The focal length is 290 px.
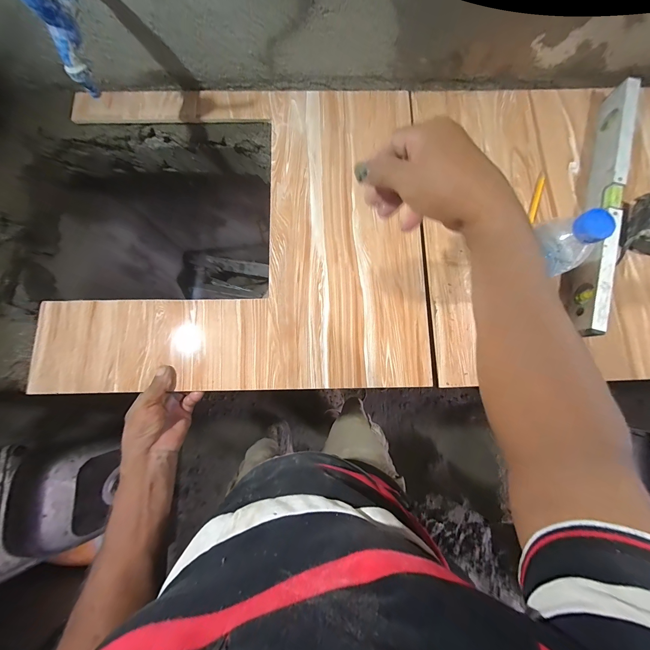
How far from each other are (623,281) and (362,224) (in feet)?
1.549

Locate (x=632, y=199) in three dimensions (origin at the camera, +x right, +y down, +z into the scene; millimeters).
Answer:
(557, -227, 518)

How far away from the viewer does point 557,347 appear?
0.754ft

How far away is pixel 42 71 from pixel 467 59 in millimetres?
852

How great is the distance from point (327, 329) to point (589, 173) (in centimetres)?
57.1

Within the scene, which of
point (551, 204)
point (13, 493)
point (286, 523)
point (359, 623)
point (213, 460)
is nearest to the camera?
point (359, 623)

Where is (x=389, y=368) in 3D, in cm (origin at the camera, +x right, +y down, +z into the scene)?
(10.0, 6.7, 44.5)

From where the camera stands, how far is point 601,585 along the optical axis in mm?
156

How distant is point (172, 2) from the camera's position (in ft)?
1.406

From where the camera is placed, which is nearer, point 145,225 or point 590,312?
point 590,312

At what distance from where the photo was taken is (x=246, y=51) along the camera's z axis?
49.5 centimetres

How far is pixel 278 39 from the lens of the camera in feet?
1.561

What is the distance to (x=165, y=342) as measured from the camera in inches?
17.75

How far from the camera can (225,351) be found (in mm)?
446

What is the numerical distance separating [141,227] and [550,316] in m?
1.208

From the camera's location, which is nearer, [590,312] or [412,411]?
[590,312]

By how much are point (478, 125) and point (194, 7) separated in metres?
0.509

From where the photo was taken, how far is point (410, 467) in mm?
1356

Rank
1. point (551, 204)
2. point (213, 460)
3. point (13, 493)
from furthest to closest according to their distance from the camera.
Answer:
1. point (213, 460)
2. point (13, 493)
3. point (551, 204)

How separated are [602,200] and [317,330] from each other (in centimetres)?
52.7

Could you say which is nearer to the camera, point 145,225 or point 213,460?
point 145,225

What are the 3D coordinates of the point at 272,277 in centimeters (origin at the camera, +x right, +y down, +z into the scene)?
(-8.6, -7.7, 46.7)

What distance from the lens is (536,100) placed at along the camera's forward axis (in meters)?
0.551
